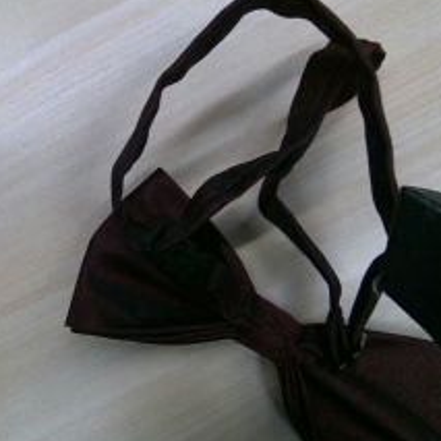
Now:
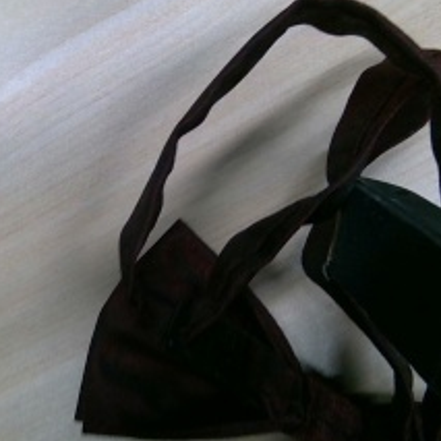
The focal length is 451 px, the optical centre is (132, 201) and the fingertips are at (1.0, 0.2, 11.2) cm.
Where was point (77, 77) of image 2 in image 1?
[78, 56]
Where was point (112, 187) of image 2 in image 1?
[105, 143]
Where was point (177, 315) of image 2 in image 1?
[154, 236]
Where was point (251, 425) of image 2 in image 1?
[210, 327]
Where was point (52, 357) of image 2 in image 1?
[51, 284]
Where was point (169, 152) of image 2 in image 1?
[154, 99]
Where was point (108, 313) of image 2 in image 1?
[98, 240]
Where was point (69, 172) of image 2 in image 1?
[69, 132]
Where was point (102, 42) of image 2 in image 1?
[99, 29]
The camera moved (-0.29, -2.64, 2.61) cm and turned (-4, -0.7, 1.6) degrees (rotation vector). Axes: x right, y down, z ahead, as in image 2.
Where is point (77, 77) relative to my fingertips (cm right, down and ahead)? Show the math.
In image 1: (78, 56)
Lens distortion: small
Without the rotation = (78, 56) rotated by (4, 0.7, -1.6) degrees = (78, 22)
Parallax in y = 22 - 77 = -55 px
Pixels from centre = 22 - 201 = -179 px
Depth = (focal length * move down - pixels from centre * move ahead) / parallax = (451 * (-2.64) - (-179) * 2.61) / (-55) = (-1190.64 - (-467.19)) / (-55) = -723.45 / (-55) = 13.2 cm
Right of the camera = (x - centre x) * depth / focal length = (77 - 132) * 13.2 / 451 = -1.6 cm
Down from the camera = (y - centre y) * depth / focal length = (77 - 201) * 13.2 / 451 = -3.6 cm
From the fingertips = (right, down, depth) - fingertips = (-1.6, -3.6, 13.2) - (1.0, 0.2, 11.2) = (-2.6, -3.8, 2.0) cm
Would closing now pinch that exact spot? no
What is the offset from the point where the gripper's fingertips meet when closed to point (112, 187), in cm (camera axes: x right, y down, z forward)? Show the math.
In image 1: (105, 143)
Lens distortion: small
Without the rotation = (105, 143) rotated by (4, 0.7, -1.6) degrees = (108, 111)
Parallax in y = 111 - 187 = -76 px
Pixels from centre = 111 - 201 = -90 px
Depth = (focal length * move down - pixels from centre * move ahead) / parallax = (451 * (-2.64) - (-90) * 2.61) / (-76) = (-1190.64 - (-234.9)) / (-76) = -955.74 / (-76) = 12.6 cm
Right of the camera = (x - centre x) * depth / focal length = (112 - 132) * 12.6 / 451 = -0.6 cm
Down from the camera = (y - centre y) * depth / focal length = (187 - 201) * 12.6 / 451 = -0.4 cm
From the fingertips = (right, down, depth) - fingertips = (-0.6, -0.4, 12.6) - (1.0, 0.2, 11.2) = (-1.6, -0.6, 1.4) cm
Would closing now pinch that exact spot? no
